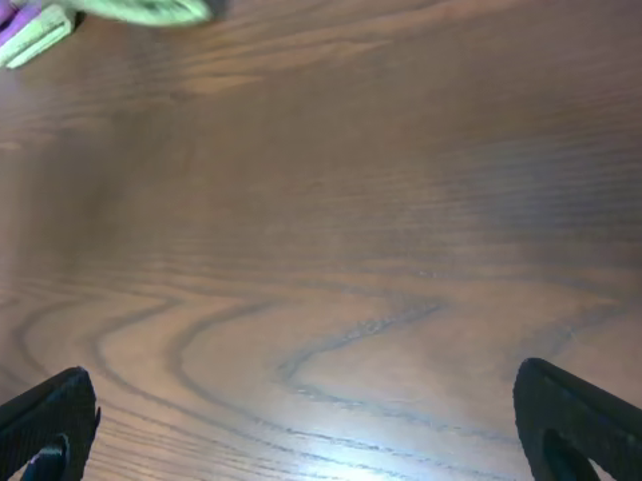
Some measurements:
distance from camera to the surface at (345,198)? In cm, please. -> about 28.7 cm
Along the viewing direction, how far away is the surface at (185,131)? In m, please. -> about 0.370 m
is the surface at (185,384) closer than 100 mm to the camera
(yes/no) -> no
